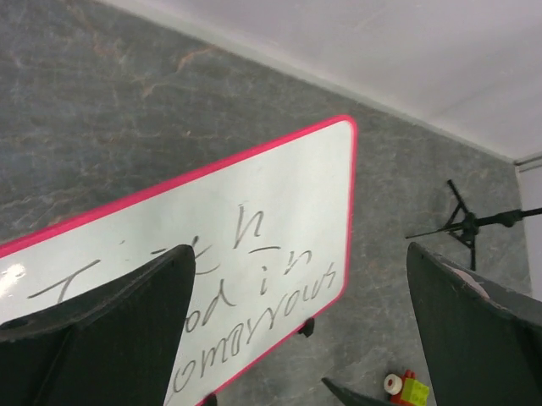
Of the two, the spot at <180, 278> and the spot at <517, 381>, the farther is the spot at <180, 278>.
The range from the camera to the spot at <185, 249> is 13.9 cm.
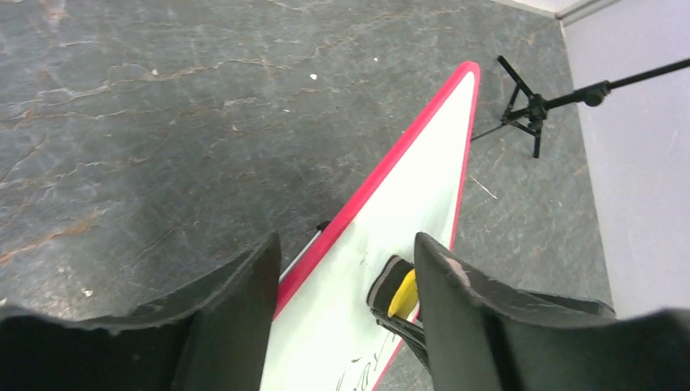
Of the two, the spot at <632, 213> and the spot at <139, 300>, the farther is the spot at <632, 213>.
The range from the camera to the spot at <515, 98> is 56.5 cm.
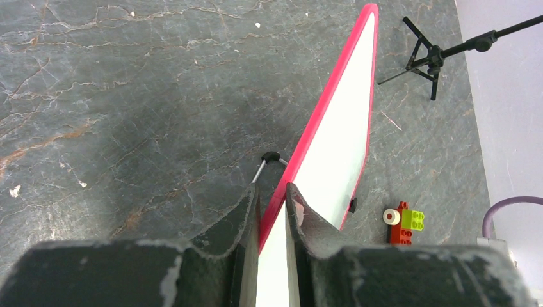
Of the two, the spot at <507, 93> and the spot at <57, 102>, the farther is the spot at <507, 93>.
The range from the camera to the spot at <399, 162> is 53.1 cm.
